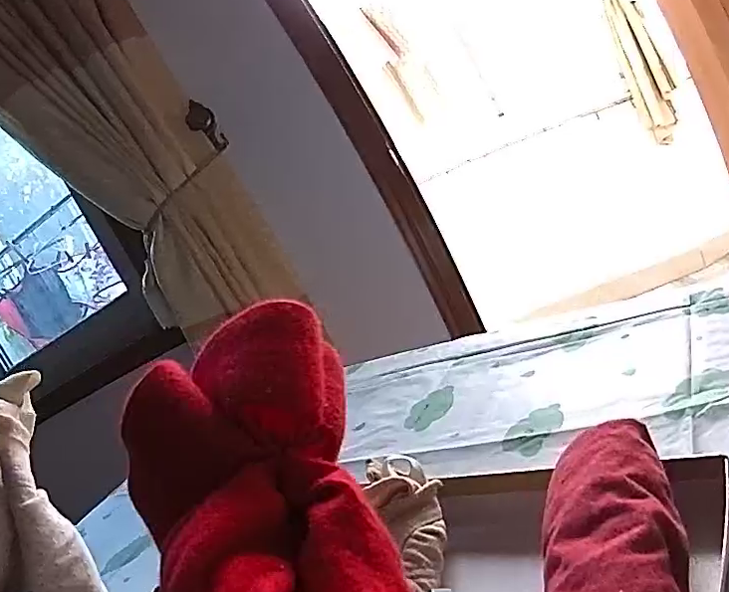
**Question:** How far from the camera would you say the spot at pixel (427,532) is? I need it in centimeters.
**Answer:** 29.2 cm

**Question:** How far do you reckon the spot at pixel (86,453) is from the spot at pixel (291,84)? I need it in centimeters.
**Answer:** 102.8 cm

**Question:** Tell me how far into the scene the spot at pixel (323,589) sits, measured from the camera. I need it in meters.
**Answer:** 0.090 m

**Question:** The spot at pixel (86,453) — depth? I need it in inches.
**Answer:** 55.7 in

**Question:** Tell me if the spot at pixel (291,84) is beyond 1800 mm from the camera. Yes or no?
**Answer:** no

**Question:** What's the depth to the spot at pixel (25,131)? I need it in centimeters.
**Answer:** 113.8 cm

